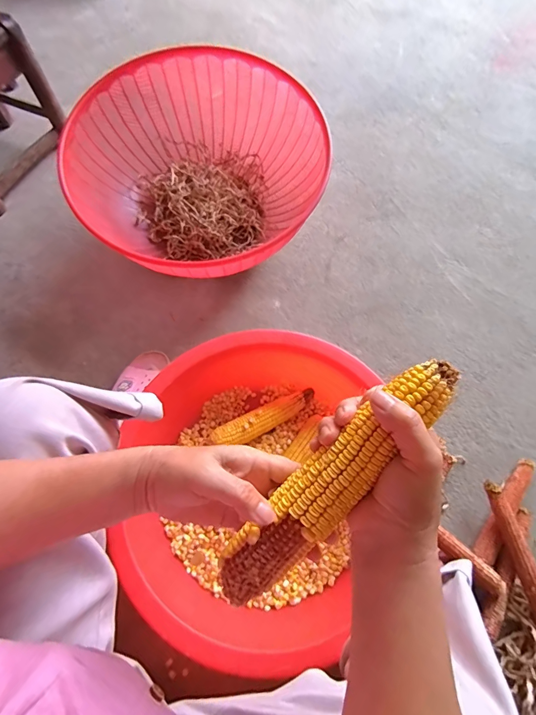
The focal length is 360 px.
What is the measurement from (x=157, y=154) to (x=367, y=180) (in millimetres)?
600

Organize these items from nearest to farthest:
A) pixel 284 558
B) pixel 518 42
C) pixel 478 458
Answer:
1. pixel 284 558
2. pixel 478 458
3. pixel 518 42

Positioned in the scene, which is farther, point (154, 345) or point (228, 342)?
point (154, 345)

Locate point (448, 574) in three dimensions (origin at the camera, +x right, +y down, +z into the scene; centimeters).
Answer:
(24.9, 30.0, 49.5)

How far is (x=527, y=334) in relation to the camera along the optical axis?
0.86 m

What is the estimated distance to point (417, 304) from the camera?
894 millimetres

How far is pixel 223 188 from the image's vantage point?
3.021 ft

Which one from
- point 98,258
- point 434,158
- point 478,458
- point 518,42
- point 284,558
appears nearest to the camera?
point 284,558

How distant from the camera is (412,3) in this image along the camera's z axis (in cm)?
142.4

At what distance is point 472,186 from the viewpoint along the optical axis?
1041mm

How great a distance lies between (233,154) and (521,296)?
0.85 metres

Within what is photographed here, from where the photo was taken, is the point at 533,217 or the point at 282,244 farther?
the point at 533,217

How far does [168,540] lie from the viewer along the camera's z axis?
0.65 metres

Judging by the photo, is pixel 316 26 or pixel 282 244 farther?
pixel 316 26

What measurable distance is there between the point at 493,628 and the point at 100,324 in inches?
38.21

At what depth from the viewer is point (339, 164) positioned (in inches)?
42.26

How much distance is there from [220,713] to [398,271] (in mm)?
898

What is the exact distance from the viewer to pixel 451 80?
122.1 centimetres

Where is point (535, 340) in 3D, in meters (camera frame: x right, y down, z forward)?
(0.634, -0.040, 0.850)

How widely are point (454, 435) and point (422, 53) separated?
1362 mm

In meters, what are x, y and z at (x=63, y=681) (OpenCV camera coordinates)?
(-0.133, 0.211, 0.234)

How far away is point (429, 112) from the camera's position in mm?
1161

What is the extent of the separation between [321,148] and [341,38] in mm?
862
